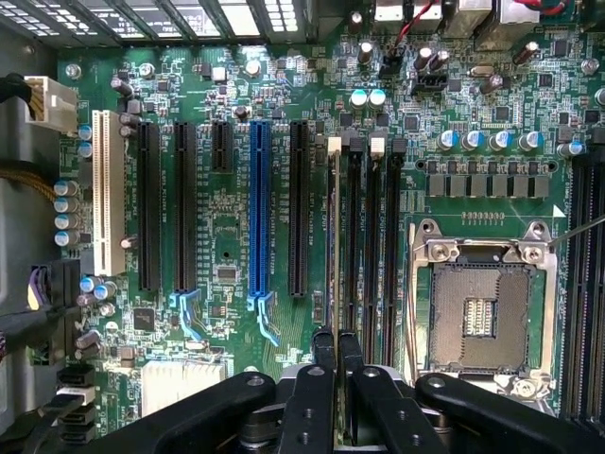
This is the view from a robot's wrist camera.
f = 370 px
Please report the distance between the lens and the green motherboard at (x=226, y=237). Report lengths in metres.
around 0.203 metres
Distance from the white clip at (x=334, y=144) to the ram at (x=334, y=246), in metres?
around 0.052 metres
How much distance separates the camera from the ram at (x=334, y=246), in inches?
around 7.6 inches
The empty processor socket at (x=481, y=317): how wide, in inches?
around 1.9 inches
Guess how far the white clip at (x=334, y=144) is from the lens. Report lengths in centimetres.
around 17.8 centimetres
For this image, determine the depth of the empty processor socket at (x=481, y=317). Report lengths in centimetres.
around 19.4 centimetres
